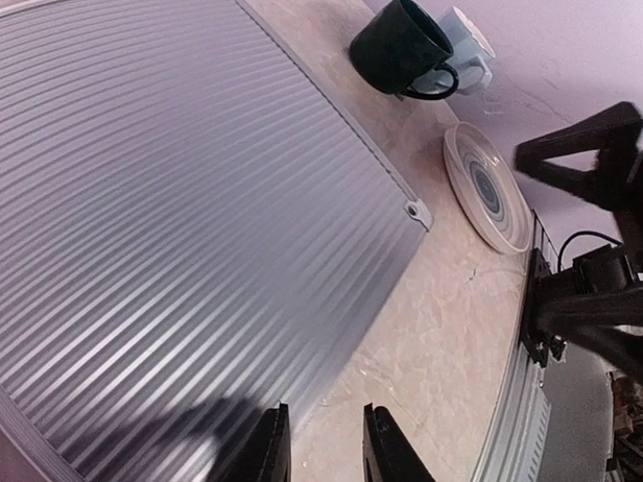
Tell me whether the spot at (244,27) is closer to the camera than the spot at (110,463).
Nope
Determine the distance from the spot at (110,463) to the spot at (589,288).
48.4 cm
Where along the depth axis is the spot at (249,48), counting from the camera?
17.5 cm
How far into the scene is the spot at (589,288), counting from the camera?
36.8 cm
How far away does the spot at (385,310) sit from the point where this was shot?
25.5 cm
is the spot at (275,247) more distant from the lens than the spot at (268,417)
Yep
